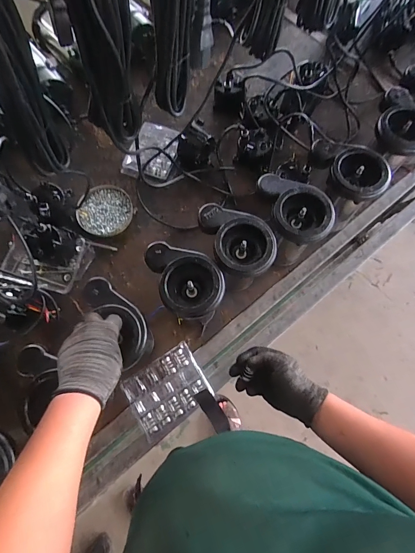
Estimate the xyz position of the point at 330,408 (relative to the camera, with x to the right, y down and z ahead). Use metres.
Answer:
(0.191, 0.205, 0.471)

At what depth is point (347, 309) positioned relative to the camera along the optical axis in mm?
1564

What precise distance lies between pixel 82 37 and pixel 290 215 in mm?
459

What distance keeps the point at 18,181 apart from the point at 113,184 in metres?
0.23

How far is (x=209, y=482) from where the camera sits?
1.102 feet

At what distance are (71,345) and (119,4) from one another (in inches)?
16.29

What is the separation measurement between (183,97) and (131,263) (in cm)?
41.3

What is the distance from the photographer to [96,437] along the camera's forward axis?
2.109 ft

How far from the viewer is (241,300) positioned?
28.50 inches

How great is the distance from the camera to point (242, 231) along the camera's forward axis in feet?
1.98

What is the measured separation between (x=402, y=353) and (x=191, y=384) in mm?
1284

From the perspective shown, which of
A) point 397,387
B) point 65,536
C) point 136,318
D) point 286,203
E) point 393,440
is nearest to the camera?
point 65,536

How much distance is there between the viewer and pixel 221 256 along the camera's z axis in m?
0.57

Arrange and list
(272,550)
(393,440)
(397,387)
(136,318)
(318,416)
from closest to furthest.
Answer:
1. (272,550)
2. (393,440)
3. (318,416)
4. (136,318)
5. (397,387)

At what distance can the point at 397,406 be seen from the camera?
4.609 feet

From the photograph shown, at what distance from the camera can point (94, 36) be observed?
0.32 m

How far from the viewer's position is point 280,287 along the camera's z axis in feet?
2.40

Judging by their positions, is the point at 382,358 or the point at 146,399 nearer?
the point at 146,399

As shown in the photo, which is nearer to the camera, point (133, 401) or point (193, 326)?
point (133, 401)

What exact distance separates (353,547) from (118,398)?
1.755 ft

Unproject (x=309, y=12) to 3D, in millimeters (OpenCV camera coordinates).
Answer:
(170, -439, 505)

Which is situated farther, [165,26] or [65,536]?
[165,26]

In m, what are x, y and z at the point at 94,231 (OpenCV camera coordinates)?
(-0.290, -0.116, 0.780)
